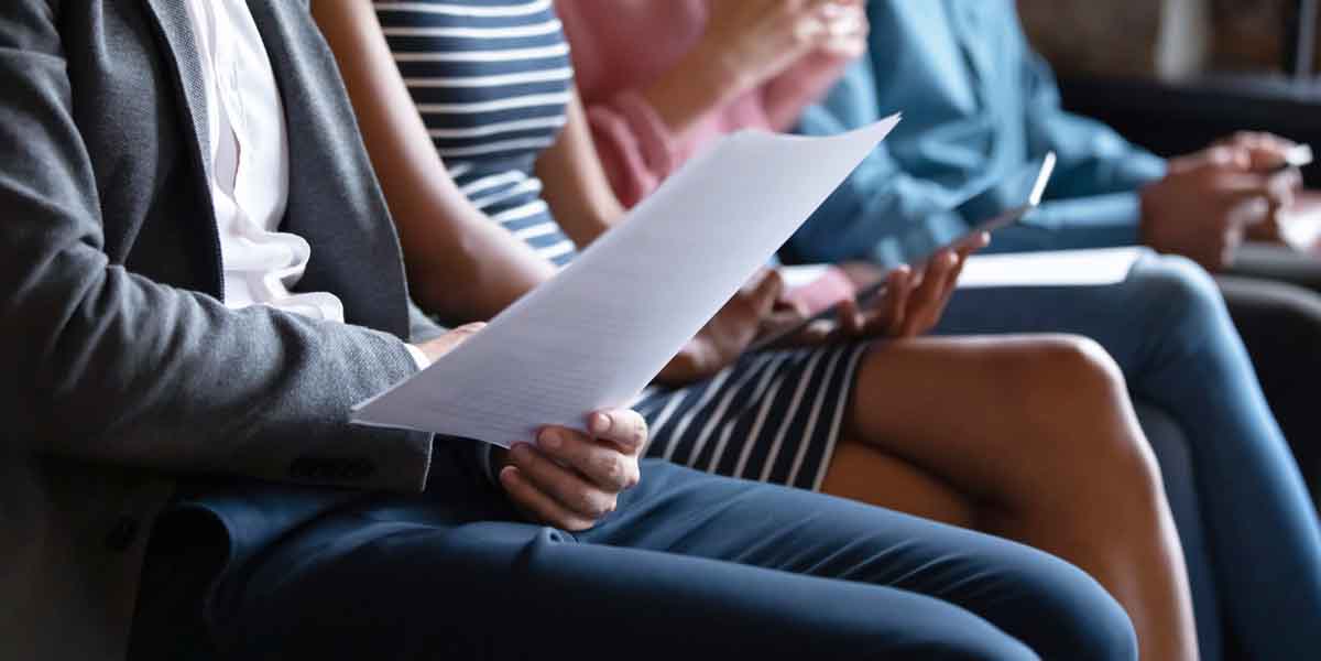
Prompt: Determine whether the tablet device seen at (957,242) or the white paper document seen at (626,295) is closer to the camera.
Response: the white paper document

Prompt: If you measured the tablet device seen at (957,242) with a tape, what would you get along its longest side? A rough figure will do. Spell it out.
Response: twenty-four centimetres

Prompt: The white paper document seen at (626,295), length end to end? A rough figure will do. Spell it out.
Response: thirty-two centimetres

